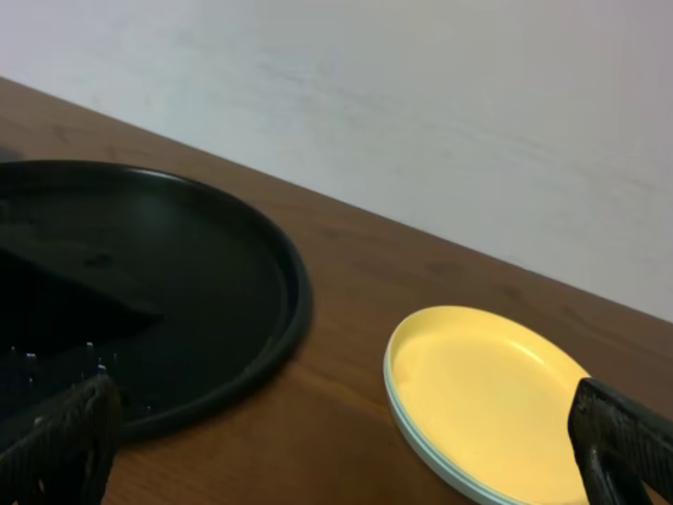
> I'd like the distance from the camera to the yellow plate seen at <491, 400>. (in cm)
Close to 36.1 cm.
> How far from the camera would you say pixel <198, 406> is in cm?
The depth is 28.3 cm.
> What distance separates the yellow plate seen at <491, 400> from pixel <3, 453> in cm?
About 35.4 cm, straight-line.
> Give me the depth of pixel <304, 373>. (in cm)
The camera is 34.3 cm from pixel <304, 373>.
